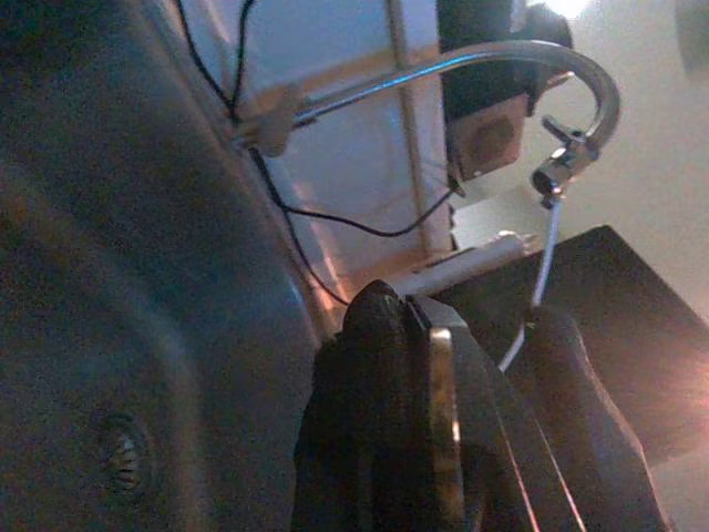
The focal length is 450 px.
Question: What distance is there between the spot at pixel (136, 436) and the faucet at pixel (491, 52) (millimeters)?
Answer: 486 millimetres.

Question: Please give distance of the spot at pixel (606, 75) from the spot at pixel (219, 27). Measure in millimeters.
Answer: 341 millimetres.

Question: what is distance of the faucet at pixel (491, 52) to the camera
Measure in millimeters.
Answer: 395 millimetres.

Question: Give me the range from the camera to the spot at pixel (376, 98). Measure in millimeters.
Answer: 504 millimetres.

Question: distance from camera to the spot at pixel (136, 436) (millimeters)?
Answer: 425 millimetres.

